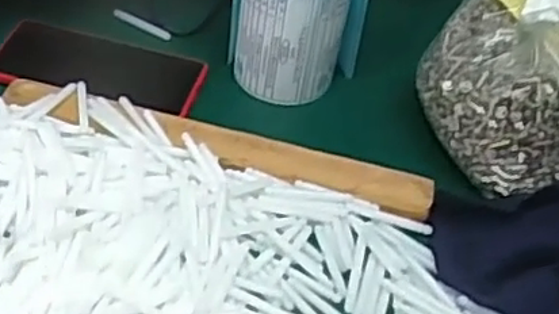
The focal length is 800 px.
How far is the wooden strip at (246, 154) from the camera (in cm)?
57.2
